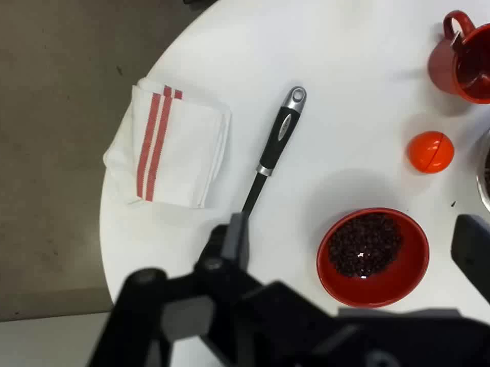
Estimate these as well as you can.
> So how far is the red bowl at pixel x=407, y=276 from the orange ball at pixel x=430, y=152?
20.3 cm
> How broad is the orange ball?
6.1 cm
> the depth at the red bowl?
58.1 cm
